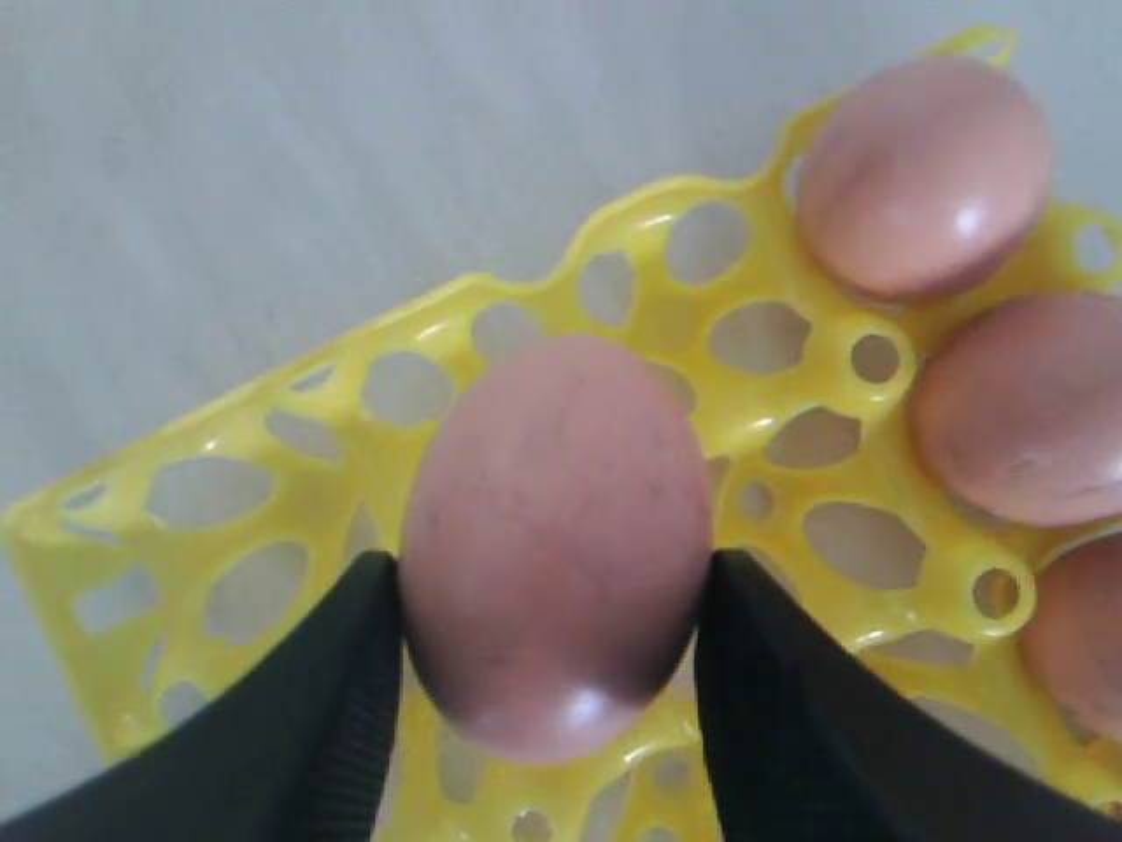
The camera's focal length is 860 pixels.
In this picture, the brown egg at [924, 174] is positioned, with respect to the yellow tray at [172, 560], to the right.
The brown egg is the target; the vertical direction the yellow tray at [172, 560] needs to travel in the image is up.
